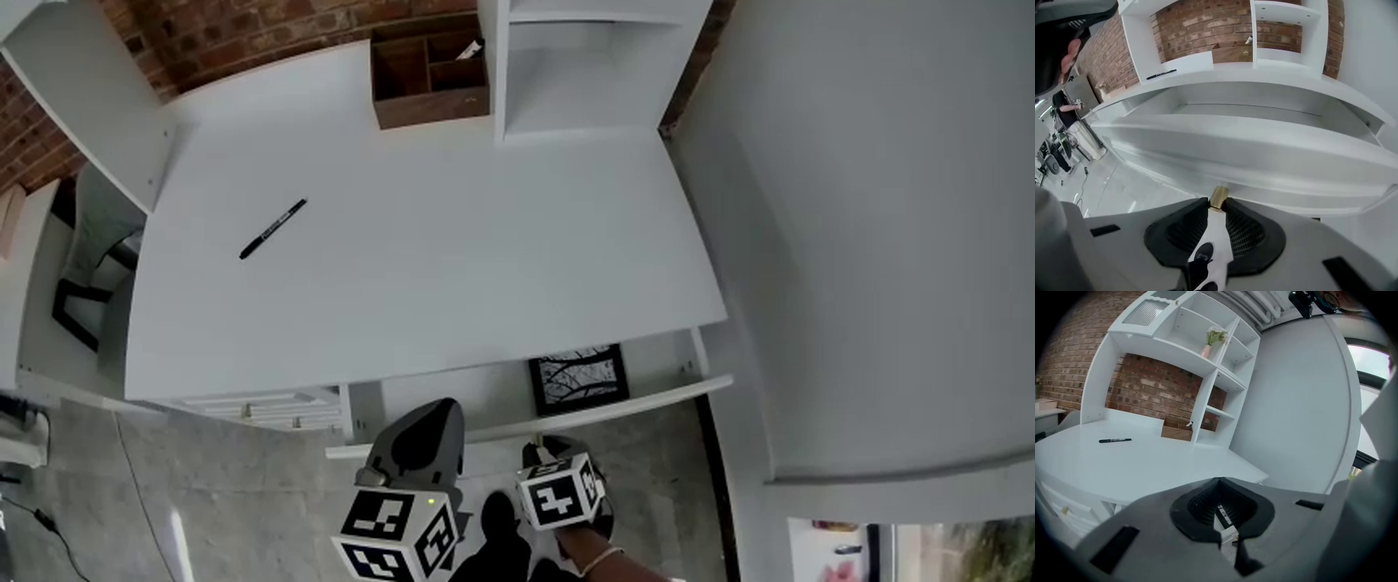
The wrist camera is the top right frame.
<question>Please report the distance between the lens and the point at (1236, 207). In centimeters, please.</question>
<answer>8.1 centimeters or so.</answer>
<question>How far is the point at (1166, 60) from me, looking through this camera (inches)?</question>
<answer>Roughly 27.0 inches from the viewpoint.</answer>
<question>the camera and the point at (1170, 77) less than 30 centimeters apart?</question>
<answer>Yes.</answer>
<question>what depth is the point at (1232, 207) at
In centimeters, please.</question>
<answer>It's roughly 8.6 centimeters from the lens.</answer>
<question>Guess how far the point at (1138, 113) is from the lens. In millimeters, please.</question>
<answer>About 233 millimeters from the camera.</answer>
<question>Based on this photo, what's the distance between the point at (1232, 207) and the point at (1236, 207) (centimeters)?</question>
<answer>I get 0.6 centimeters.</answer>
